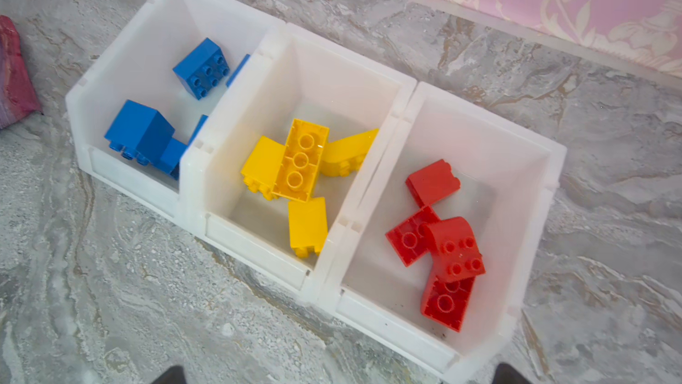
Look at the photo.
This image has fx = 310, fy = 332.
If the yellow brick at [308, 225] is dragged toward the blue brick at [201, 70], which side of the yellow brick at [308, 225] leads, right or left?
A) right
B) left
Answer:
B) left
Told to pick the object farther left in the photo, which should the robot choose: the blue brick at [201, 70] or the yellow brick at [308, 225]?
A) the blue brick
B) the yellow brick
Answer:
A) the blue brick
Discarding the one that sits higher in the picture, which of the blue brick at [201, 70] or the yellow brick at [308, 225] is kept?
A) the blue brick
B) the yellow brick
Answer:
B) the yellow brick
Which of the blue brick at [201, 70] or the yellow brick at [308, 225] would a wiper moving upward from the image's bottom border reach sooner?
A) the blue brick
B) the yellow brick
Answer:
B) the yellow brick
